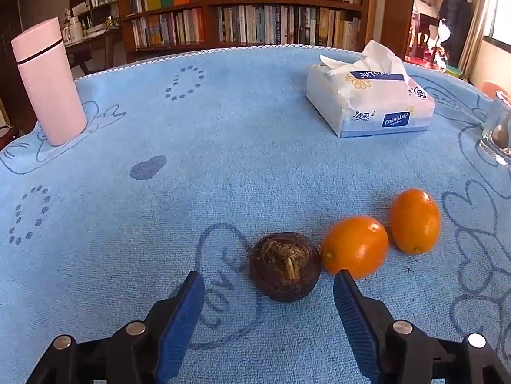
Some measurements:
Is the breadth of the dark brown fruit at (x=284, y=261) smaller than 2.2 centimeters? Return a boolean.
false
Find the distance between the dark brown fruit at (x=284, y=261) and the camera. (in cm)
about 13.4 centimeters
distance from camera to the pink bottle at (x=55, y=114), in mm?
about 233 millimeters
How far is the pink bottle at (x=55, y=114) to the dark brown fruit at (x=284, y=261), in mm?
about 316 millimeters
